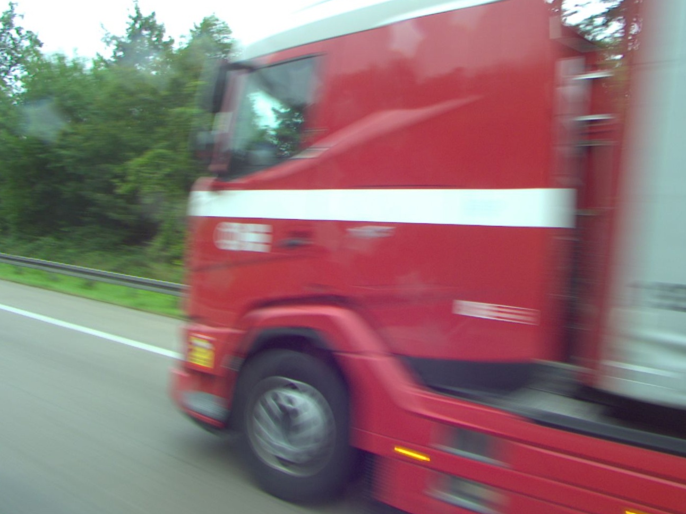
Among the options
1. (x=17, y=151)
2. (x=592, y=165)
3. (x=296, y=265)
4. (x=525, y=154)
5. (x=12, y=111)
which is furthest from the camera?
(x=12, y=111)

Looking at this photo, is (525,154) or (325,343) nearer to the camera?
(525,154)

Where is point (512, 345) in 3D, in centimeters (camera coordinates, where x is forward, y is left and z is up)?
(269, -89, -45)

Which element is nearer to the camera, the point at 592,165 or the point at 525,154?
the point at 592,165

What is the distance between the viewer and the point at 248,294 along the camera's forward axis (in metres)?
3.83

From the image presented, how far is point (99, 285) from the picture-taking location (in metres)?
18.7

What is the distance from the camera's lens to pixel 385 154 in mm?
3161

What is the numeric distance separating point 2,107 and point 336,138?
25072 mm

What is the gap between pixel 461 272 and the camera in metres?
2.85

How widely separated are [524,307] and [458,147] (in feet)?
3.06

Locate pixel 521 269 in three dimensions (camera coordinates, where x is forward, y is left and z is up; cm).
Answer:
(269, -94, -6)

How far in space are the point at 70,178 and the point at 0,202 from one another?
766 cm

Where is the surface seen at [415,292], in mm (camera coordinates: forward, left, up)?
(3008, -424, -195)

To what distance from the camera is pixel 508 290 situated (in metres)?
2.71

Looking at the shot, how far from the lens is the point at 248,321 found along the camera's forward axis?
380 cm

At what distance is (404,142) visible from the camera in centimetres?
313

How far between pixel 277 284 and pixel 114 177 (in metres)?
20.6

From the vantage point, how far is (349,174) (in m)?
3.36

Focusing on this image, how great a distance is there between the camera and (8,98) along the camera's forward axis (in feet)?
86.7

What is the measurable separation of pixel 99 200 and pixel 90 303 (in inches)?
452

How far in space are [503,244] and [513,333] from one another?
45 cm

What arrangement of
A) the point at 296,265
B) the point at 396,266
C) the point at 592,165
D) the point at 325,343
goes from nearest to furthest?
1. the point at 592,165
2. the point at 396,266
3. the point at 325,343
4. the point at 296,265

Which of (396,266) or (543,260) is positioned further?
(396,266)
